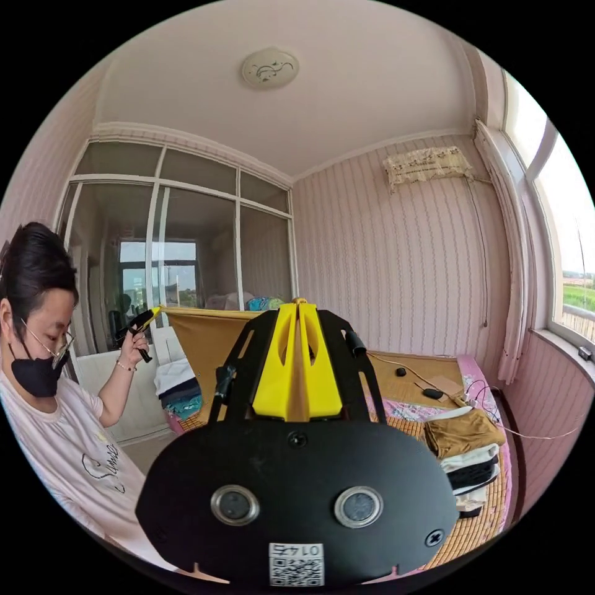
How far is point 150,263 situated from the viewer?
111.6cm

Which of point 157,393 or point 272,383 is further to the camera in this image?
point 157,393

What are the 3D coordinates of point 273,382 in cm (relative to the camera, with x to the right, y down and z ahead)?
(-1.1, 3.2, 6.7)

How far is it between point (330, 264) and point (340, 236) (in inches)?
14.86

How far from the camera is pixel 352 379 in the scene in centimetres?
6.8

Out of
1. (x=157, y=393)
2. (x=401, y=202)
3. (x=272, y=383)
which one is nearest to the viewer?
(x=272, y=383)

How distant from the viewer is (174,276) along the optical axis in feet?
4.39

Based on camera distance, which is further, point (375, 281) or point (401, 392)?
point (375, 281)

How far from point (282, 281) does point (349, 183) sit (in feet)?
5.29

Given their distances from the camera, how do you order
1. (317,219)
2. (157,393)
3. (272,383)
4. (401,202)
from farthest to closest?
(317,219) → (401,202) → (157,393) → (272,383)

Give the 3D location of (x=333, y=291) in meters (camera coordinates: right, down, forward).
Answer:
(0.422, -0.157, 2.146)

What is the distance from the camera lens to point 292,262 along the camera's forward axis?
242.3 cm

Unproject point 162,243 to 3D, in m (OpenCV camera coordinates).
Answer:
(-1.204, -0.530, 1.198)

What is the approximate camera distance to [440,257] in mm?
1351

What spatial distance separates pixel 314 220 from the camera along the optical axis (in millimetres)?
2203

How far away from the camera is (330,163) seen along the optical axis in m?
1.90

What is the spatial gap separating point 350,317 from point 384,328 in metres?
0.43

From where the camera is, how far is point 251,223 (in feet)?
6.49

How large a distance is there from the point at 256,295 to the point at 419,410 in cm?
207.2

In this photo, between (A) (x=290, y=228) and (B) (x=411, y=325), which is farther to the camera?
(A) (x=290, y=228)

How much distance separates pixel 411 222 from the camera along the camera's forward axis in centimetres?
146.8

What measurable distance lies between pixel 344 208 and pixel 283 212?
0.90m

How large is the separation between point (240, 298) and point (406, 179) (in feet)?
7.25
